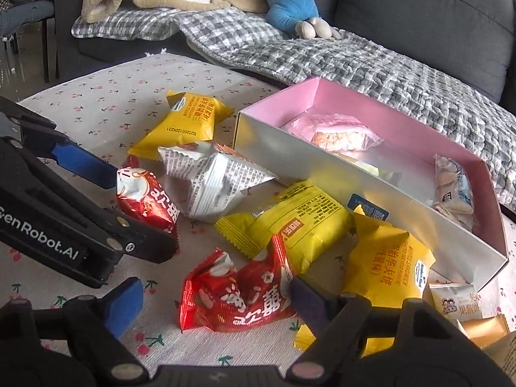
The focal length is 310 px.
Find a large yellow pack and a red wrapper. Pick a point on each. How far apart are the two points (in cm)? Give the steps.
Large yellow pack: pixel (312, 221), depth ~ 18.7 cm
Red wrapper: pixel (222, 298), depth ~ 13.9 cm
Offset in the image plane ~ 6.6 cm
Depth offset = 18.7 - 13.9 = 4.8 cm
Total distance = sqrt(offset in the image plane**2 + depth offset**2) = sqrt(6.6**2 + 4.8**2) = 8.2 cm
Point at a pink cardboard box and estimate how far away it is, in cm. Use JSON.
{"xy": [467, 257], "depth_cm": 17.3}
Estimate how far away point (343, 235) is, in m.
0.201
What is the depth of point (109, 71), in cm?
43.8
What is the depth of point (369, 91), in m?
0.374
